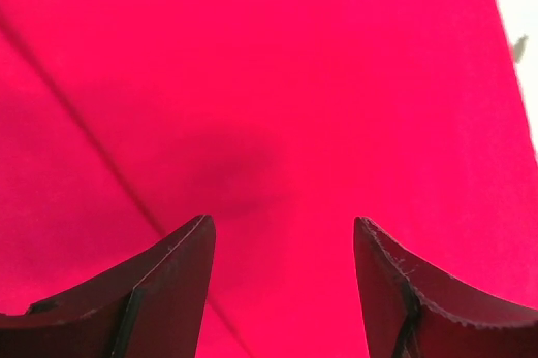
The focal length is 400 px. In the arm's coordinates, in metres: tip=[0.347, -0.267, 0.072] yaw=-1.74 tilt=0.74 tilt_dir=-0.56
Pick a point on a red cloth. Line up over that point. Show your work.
Red cloth: pixel (285, 72)
Going straight down, the gripper lands at: (249, 188)
Gap right in the image ~ 0.019 m
Gap up in the image ~ 0.057 m
Image right, in the arm's axes = (cos(yaw), sin(yaw)) = (cos(-1.74), sin(-1.74)) = (-0.168, -0.986)
Image up, in the arm's axes = (-sin(yaw), cos(yaw)) = (0.986, -0.168)
Move = gap right * image right + gap up * image up = 0.019 * (-0.168, -0.986) + 0.057 * (0.986, -0.168) = (0.053, -0.028) m
Target = tip + move = (0.347, -0.267) + (0.053, -0.028) = (0.400, -0.295) m
Length of the move = sqrt(0.053**2 + (-0.028)**2) = 0.060 m
Lined up before moving (within 0.02 m)? 0.060 >= 0.02, so no
